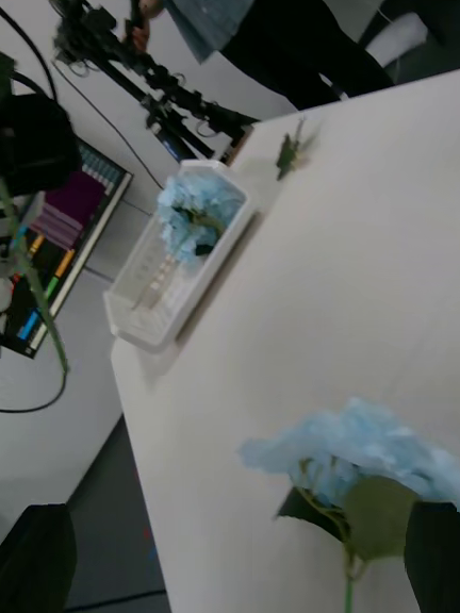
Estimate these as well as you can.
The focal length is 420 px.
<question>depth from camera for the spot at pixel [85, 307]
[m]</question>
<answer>It's roughly 2.564 meters from the lens.</answer>
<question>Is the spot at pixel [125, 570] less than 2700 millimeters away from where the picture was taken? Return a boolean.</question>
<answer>True</answer>
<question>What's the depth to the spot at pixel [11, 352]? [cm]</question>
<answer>About 248.0 centimeters.</answer>
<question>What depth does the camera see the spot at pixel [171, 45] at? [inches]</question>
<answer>It's 90.2 inches away.</answer>
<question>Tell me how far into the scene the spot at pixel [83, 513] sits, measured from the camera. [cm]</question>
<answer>Estimated at 272.1 centimeters.</answer>
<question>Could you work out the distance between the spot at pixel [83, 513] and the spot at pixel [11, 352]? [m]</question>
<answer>Around 1.164 meters.</answer>
